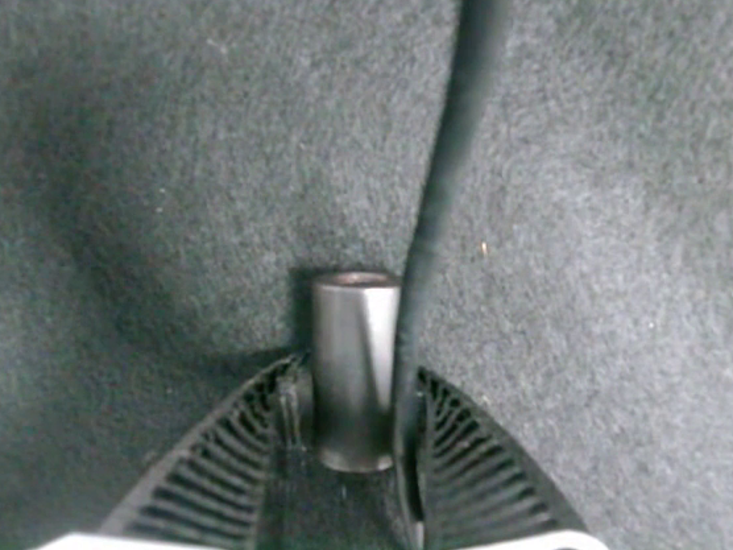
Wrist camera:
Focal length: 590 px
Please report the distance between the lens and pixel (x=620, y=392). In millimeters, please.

148 mm

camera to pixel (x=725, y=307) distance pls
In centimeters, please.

14.4 cm

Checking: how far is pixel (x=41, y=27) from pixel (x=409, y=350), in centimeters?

11.1 cm

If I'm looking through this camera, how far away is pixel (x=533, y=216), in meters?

0.146 m

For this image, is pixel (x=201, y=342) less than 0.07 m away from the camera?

no

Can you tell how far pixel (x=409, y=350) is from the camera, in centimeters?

12.7 cm

